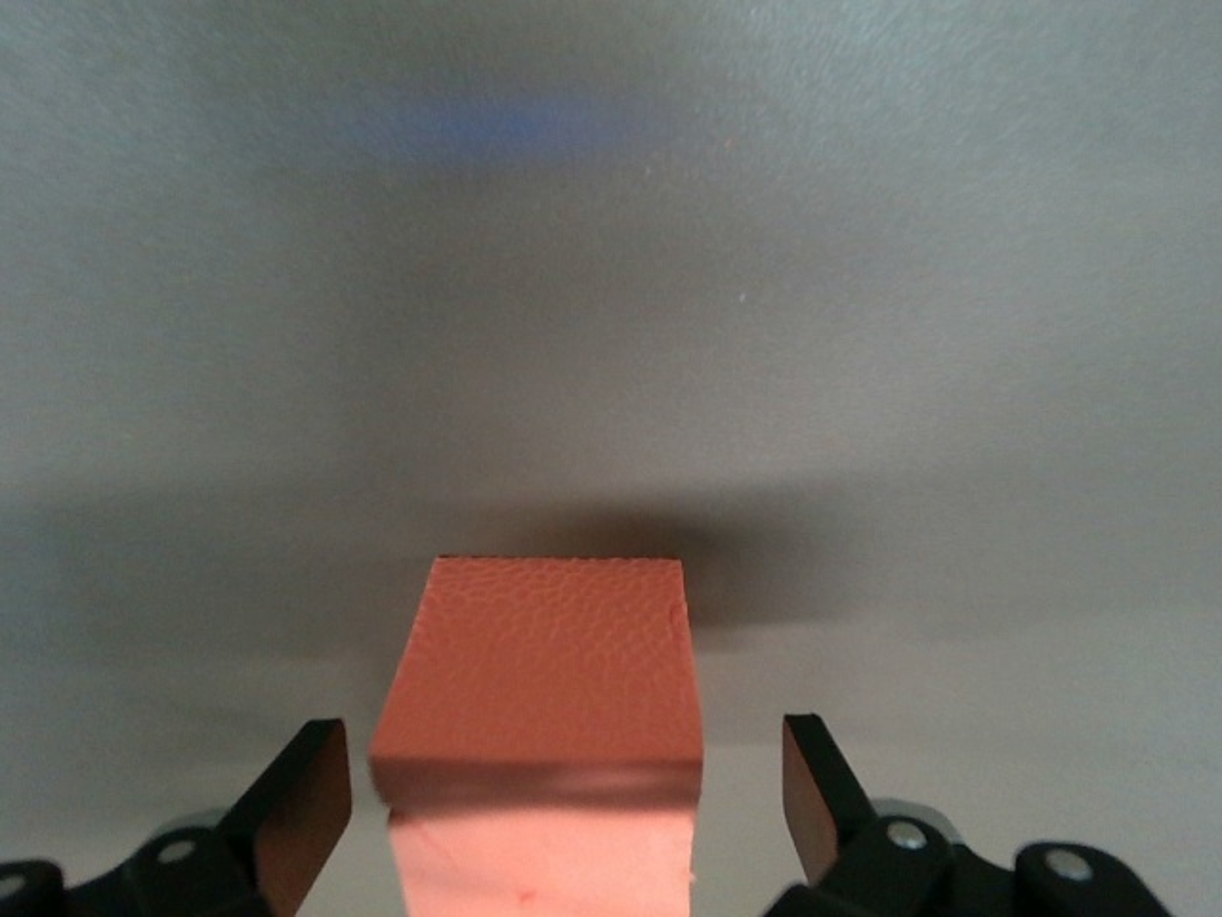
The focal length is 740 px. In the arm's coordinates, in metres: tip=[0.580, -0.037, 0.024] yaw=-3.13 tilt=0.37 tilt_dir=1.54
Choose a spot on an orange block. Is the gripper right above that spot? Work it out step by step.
Orange block: at (537, 711)
Going straight down, the gripper lands at: (567, 730)
Offset right in the image ≈ -0.003 m
Offset up in the image ≈ 0.028 m
Image right, in the arm's axes = (cos(yaw), sin(yaw)) = (cos(-3.13), sin(-3.13)) = (-1.000, -0.012)
Image up, in the arm's axes = (-sin(yaw), cos(yaw)) = (0.012, -1.000)
Move = offset right × image right + offset up × image up = -0.003 × (-1.000, -0.012) + 0.028 × (0.012, -1.000) = (0.003, -0.028) m
Goal = tip + move = (0.580, -0.037) + (0.003, -0.028) = (0.583, -0.065) m
Length of the move = √(0.003² + (-0.028)²) = 0.028 m
Lined up (within 0.02 m)? 0.028 ≥ 0.02, so no
